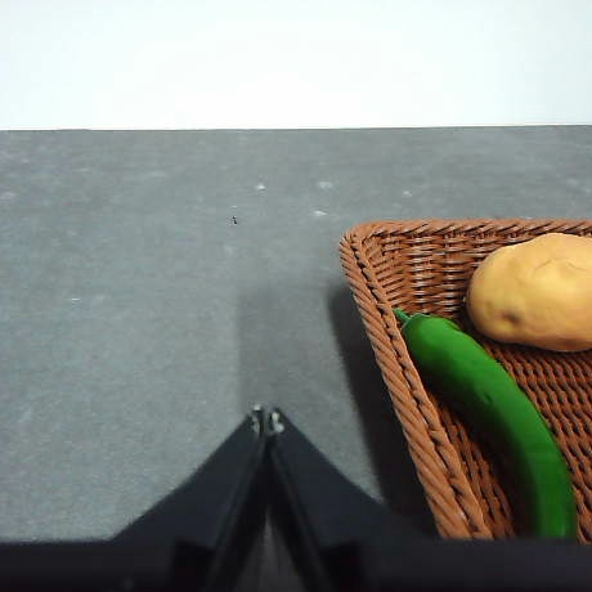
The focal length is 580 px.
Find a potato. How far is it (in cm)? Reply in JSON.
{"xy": [561, 292], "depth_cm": 29.8}
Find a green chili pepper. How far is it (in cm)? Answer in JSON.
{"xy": [458, 370], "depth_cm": 27.5}
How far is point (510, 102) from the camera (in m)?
0.77
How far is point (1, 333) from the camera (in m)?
0.36
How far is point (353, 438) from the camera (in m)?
0.29
